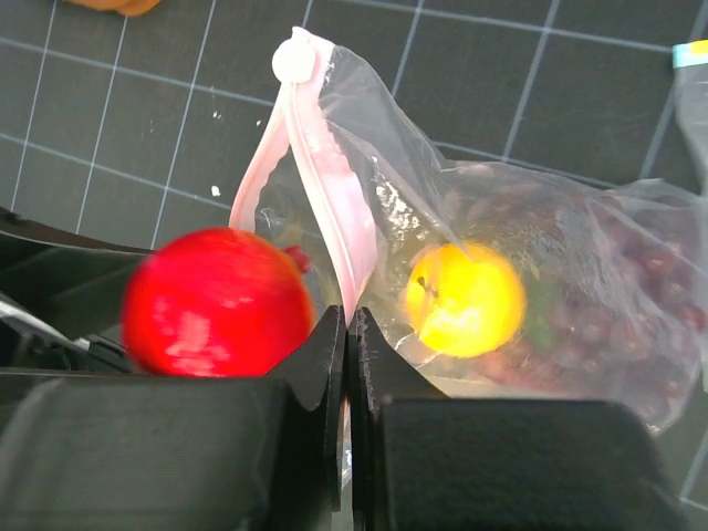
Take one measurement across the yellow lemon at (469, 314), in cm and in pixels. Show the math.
Actual size: about 8.0 cm
Opposite edges: (444, 245), (484, 352)
Apparent size = sqrt((484 - 444)^2 + (352 - 245)^2) = 114 px
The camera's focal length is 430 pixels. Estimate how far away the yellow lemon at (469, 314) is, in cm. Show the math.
Depth = focal length * actual size / apparent size = 430 * 8.0 / 114 = 30.2 cm
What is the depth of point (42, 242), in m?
0.181
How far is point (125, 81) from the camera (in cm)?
46.3
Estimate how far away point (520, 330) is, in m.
0.354
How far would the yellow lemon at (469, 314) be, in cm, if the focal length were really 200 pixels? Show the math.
Depth = focal length * actual size / apparent size = 200 * 8.0 / 114 = 14.0 cm
